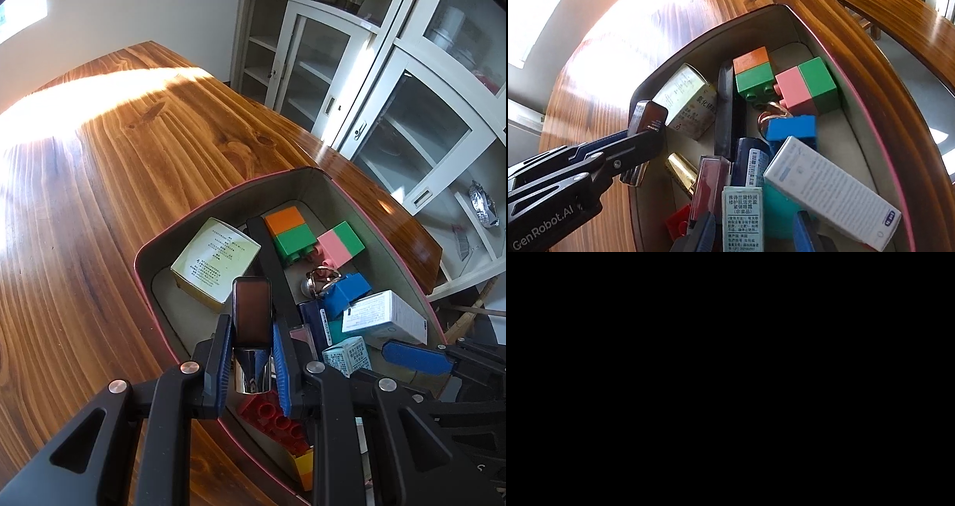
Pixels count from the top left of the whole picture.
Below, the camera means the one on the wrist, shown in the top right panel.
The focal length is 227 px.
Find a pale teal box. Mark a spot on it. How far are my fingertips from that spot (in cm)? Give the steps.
Where the fingertips would meet: at (755, 222), depth ≈ 12.9 cm
Pale teal box: at (743, 236), depth ≈ 12.5 cm
Ahead = object depth − fingertip depth = 12.5 − 12.9 = -0.4 cm
Right of the fingertips ≈ -0.7 cm
Down from the fingertips ≈ 0.7 cm
Straight-line distance = √(ahead² + right² + down²) = √((-0.4)² + (-0.7)² + 0.7²) = 1.1 cm
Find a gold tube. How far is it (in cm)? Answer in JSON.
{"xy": [682, 169], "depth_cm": 19.3}
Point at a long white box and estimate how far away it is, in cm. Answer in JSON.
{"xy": [831, 193], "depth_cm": 10.1}
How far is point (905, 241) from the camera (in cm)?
9.4
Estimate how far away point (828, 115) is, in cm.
16.9
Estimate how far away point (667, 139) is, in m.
0.236
